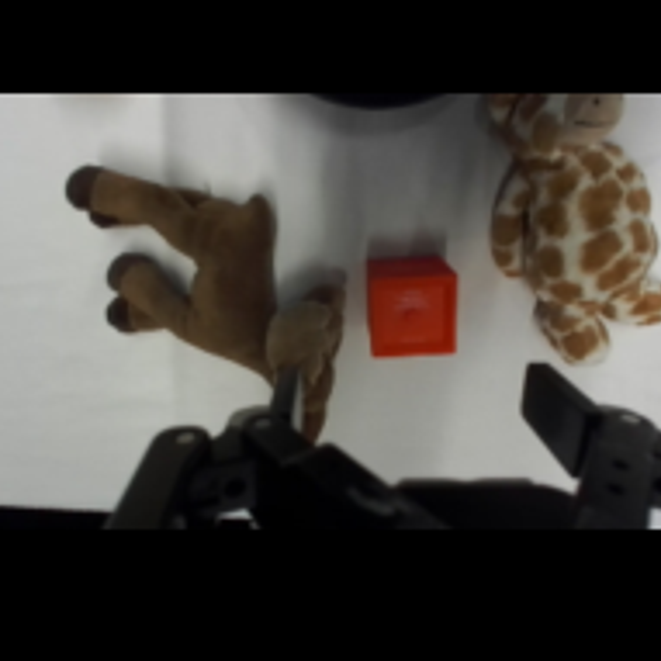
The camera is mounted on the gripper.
Question: From this vantage point, how far off is the surface at (x=60, y=271)?
1) 329 mm
2) 802 mm
3) 514 mm
Answer: 1) 329 mm

Question: Need to know if the red cube at (x=413, y=306) is further from the camera than the surface at (x=434, y=375).
1) No
2) Yes
Answer: 1) No

Question: How much distance separates the camera from the surface at (x=333, y=240)?
1) 310 mm
2) 467 mm
Answer: 1) 310 mm

Question: which is deeper the surface at (x=216, y=472) or the surface at (x=306, y=347)
1) the surface at (x=216, y=472)
2) the surface at (x=306, y=347)
Answer: 2) the surface at (x=306, y=347)

Question: The surface at (x=306, y=347) is how far from the red cube at (x=413, y=306)?
1) 8 mm
2) 76 mm
3) 36 mm
4) 17 mm
Answer: 2) 76 mm

Question: Give the depth of the surface at (x=115, y=437) relative to the camera.
1) 206 mm
2) 385 mm
Answer: 2) 385 mm

